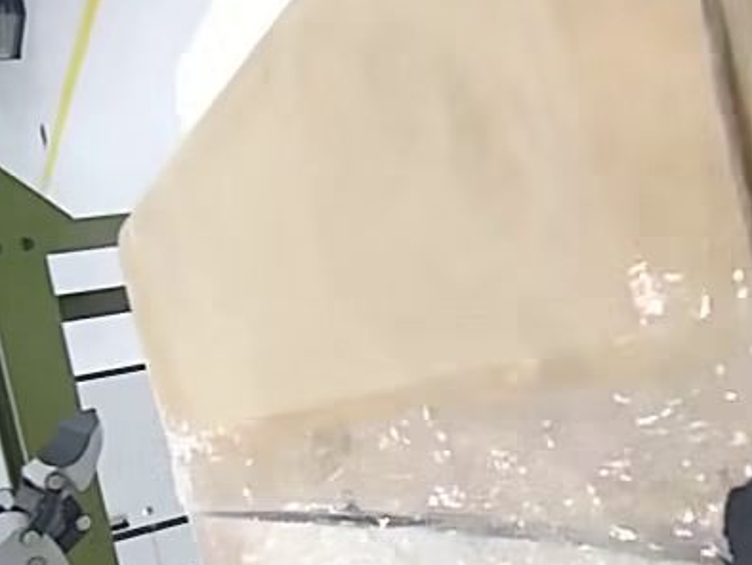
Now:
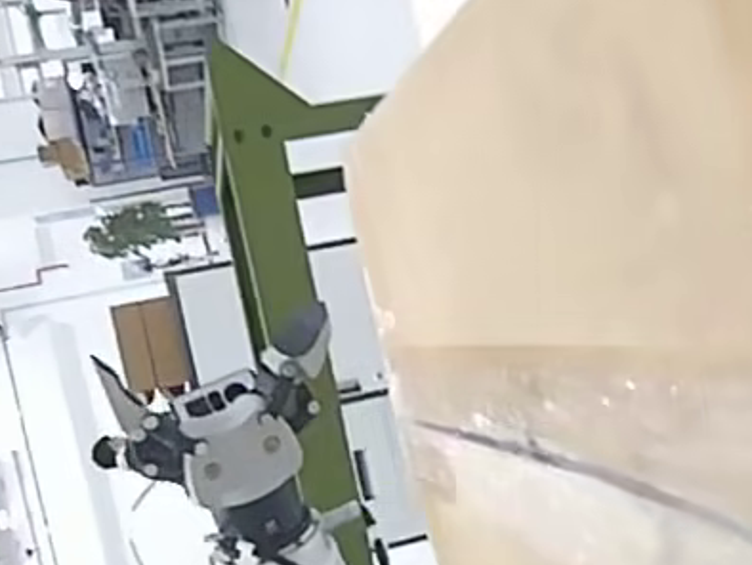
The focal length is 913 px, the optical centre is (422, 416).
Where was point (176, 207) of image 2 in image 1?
out of view
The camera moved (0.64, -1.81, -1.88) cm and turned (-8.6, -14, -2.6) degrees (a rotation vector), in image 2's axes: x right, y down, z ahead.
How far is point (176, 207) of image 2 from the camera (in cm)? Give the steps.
Match in image 1: out of view, so can't triangulate
Depth ~ 590.4 cm
